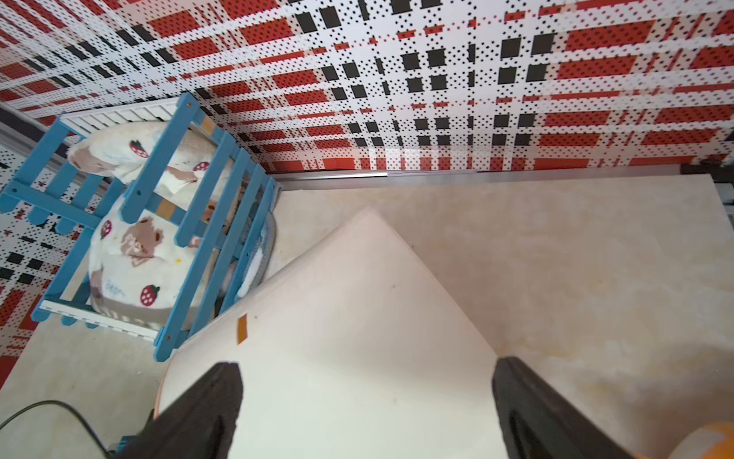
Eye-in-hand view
From the viewpoint of this photo, the spot at column 88, row 169 is 0.486 meters away.
Seen from the camera, the spot at column 537, row 436 lies at a depth of 0.080 meters.
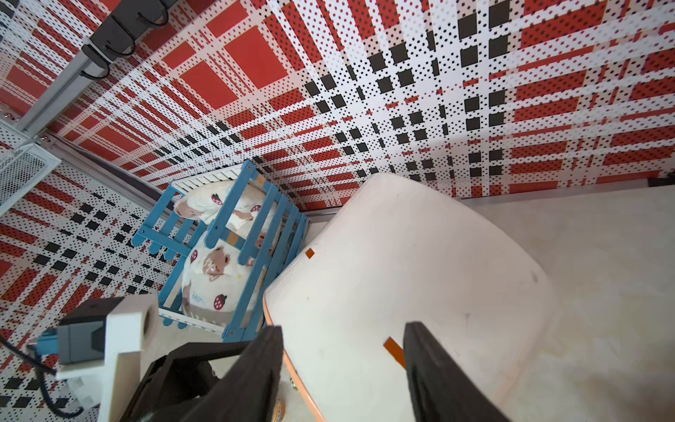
From the viewpoint of this photo, the spot at column 301, row 173 is 0.568 meters away.
Seen from the camera, the spot at column 442, row 49 lies at a depth of 0.296 meters.
